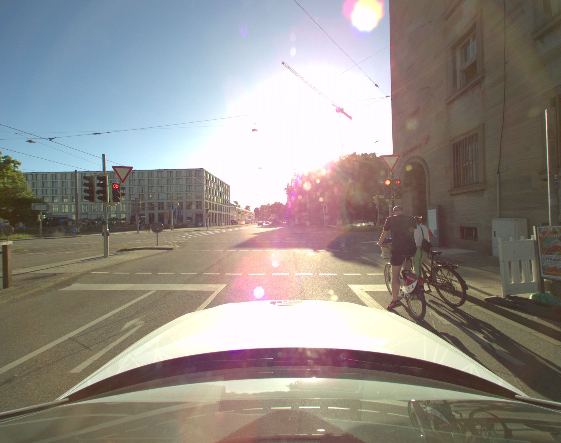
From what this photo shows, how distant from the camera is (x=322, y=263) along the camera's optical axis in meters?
7.81

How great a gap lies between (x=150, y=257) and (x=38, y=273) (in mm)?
3269

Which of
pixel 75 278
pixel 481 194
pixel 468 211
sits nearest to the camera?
pixel 75 278

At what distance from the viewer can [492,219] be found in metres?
7.24

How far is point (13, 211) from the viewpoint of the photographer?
3786 cm

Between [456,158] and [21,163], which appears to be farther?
[21,163]

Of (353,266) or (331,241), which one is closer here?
(353,266)

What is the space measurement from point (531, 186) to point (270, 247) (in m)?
10.6

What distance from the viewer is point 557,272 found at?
3443mm

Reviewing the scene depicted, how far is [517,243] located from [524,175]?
475cm

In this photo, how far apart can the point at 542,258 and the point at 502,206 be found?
488 centimetres

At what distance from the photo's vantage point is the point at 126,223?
7756 cm

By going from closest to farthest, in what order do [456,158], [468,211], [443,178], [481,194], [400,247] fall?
[400,247]
[481,194]
[468,211]
[456,158]
[443,178]

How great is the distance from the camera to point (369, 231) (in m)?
23.7

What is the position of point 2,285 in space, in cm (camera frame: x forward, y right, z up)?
(504, -676, -156)

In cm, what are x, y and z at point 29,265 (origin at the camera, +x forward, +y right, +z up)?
(828, -1008, -176)

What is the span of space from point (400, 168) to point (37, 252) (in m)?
22.7

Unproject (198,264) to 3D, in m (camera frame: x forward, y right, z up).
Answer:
(7.62, -3.11, -1.58)

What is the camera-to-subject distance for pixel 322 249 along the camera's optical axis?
1165cm

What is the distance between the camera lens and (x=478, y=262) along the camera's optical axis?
6483 millimetres

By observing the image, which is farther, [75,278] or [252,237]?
[252,237]

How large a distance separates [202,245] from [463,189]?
13.9 metres

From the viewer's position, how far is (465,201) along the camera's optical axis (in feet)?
28.6
